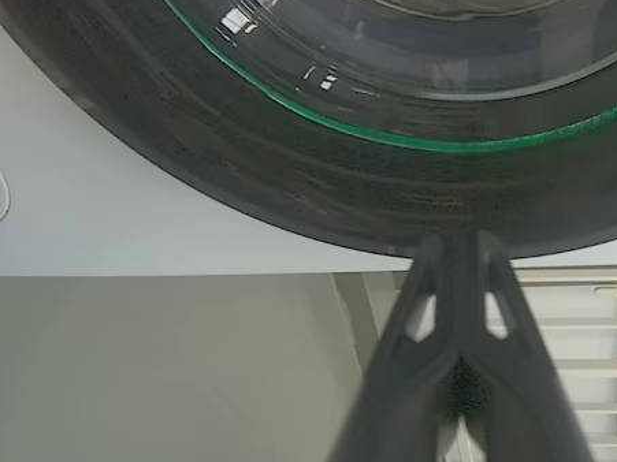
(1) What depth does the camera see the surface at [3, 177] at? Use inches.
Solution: 20.3in.
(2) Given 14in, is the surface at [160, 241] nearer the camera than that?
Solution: No.
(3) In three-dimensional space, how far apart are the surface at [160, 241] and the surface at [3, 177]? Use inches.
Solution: 4.6in.
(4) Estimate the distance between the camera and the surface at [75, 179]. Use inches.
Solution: 19.7in.
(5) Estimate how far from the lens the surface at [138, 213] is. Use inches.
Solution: 19.8in.
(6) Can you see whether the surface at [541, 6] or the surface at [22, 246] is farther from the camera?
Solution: The surface at [22, 246].
